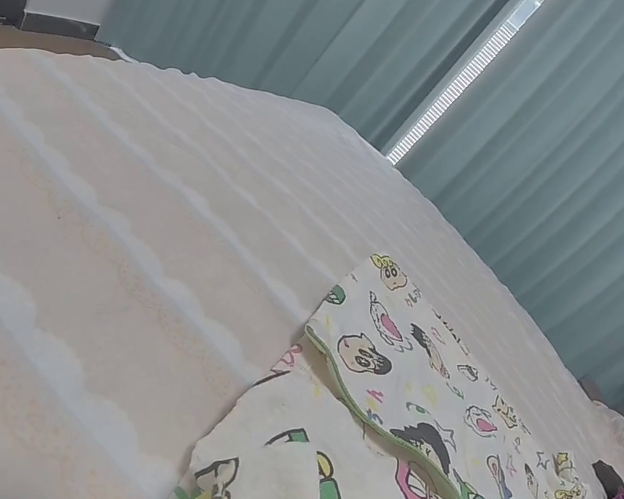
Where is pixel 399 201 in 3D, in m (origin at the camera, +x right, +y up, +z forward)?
(0.183, 0.101, 0.820)

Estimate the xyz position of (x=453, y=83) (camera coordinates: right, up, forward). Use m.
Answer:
(0.547, 0.626, 1.419)

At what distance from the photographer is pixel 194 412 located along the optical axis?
13.2cm

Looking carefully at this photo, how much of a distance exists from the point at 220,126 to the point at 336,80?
128.3 cm

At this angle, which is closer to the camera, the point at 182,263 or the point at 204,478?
the point at 204,478

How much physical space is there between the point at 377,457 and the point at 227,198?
209 millimetres

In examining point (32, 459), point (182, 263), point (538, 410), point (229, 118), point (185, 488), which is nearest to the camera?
point (32, 459)

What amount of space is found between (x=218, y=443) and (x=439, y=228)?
93.2cm

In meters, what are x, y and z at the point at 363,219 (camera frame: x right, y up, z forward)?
(0.068, 0.040, 0.509)

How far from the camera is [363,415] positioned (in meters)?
0.19

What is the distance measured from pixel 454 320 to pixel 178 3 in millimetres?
1860

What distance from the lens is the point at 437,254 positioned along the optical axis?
709mm

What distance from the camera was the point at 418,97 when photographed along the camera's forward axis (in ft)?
4.89

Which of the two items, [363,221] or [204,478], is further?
[363,221]

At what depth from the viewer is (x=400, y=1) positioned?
140.2 centimetres

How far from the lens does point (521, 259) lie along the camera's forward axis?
153.3 centimetres

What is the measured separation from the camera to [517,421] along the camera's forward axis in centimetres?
39.5

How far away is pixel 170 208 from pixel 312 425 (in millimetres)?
154

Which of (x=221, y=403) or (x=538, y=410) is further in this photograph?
(x=538, y=410)

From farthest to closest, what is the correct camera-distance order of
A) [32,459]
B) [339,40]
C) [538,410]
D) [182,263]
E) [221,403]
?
1. [339,40]
2. [538,410]
3. [182,263]
4. [221,403]
5. [32,459]

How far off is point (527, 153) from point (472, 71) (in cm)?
36.2

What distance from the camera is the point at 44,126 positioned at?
199 mm

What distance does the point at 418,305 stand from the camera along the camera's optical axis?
1.302 feet
